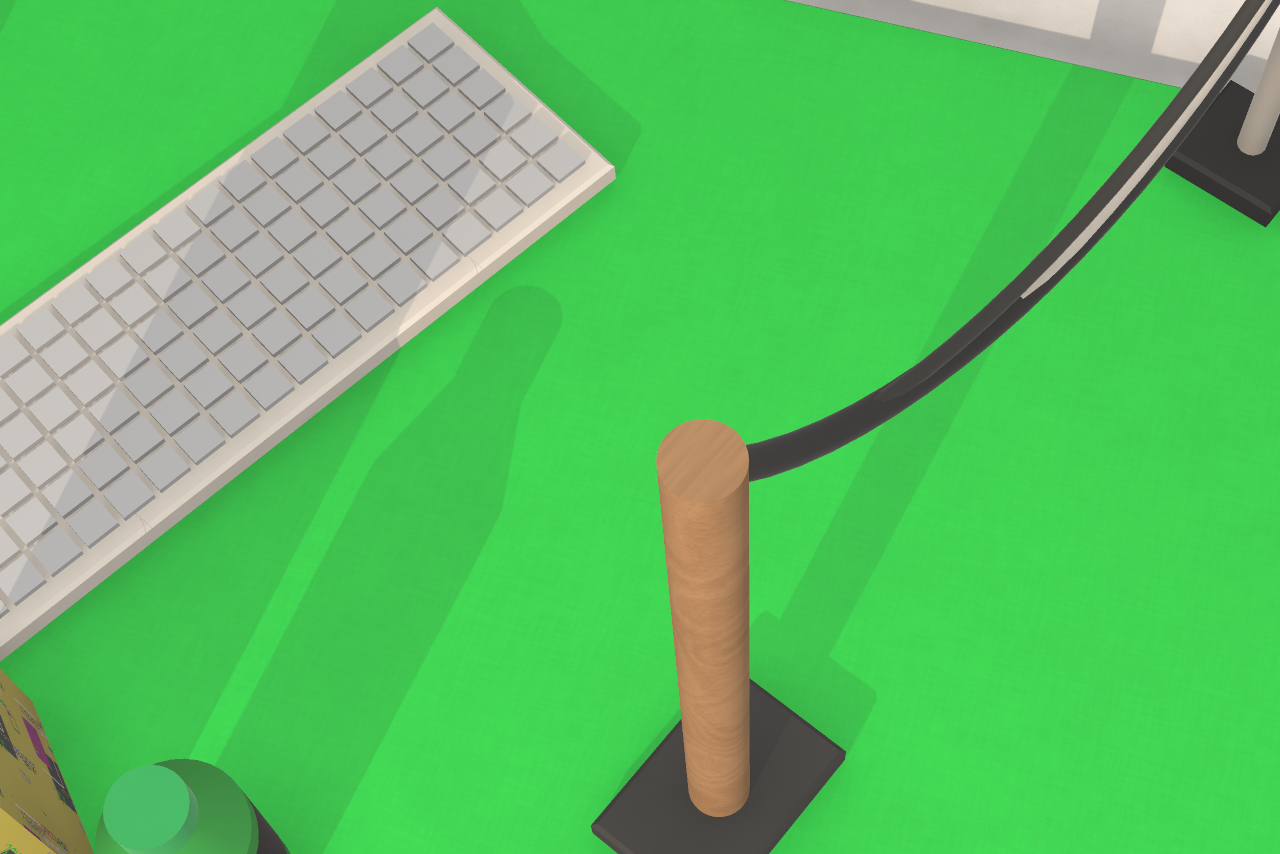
How far is the spot at pixel (35, 516) from me, looking through this camera?
Answer:
~85.3 centimeters.
Say whether the spot at pixel (53, 695) is located less than 40 centimeters from the camera that shot this. Return a boolean.
Answer:
False
Along the viewing direction, how far away is the spot at pixel (473, 233)?
Answer:
~90.6 centimeters.
Estimate how far from the lens the spot at pixel (650, 496) is.
Answer:
~86.1 centimeters.
What depth would a depth sensor at the camera report for the spot at pixel (827, 388)?
Answer:
~88.1 centimeters.
